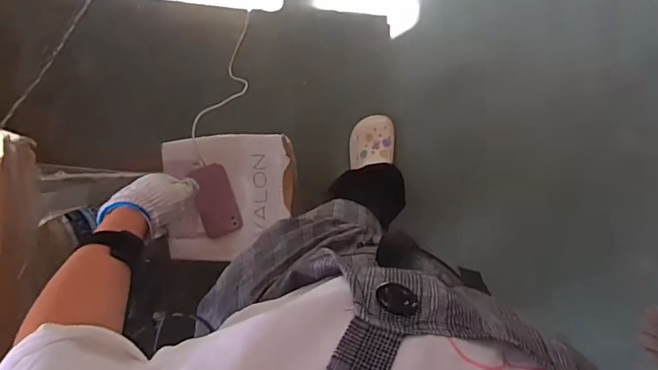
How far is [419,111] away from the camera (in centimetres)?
163.5

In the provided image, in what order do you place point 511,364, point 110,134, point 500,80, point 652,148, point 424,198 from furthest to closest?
1. point 424,198
2. point 500,80
3. point 110,134
4. point 652,148
5. point 511,364

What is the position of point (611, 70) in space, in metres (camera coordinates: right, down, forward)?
(0.746, -0.301, 1.311)

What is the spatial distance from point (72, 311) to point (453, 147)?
54.62 inches

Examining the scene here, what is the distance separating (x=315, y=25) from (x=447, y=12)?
0.414m

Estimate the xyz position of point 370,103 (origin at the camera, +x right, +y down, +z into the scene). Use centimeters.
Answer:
(12.2, -24.0, 147.0)

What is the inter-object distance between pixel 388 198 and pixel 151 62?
75.9cm

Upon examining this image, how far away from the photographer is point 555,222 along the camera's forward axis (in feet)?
4.898

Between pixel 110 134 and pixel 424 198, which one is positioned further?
pixel 424 198

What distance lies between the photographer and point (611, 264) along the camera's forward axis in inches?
53.94

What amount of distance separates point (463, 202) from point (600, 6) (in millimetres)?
686

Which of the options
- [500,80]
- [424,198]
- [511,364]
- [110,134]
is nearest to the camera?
[511,364]

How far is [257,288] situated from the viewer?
0.516 meters

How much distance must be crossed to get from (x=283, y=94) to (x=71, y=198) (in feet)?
2.574

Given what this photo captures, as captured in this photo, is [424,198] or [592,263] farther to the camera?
[424,198]

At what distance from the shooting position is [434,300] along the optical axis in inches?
11.40

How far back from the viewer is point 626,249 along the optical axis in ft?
4.373

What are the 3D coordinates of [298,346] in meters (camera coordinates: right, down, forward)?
(-0.015, 0.079, 0.245)

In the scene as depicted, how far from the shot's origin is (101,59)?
4.323 ft

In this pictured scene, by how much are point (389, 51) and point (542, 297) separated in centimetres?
87.8

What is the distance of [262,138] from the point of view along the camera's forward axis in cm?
109.1

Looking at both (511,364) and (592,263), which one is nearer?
(511,364)

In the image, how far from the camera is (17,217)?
608 millimetres
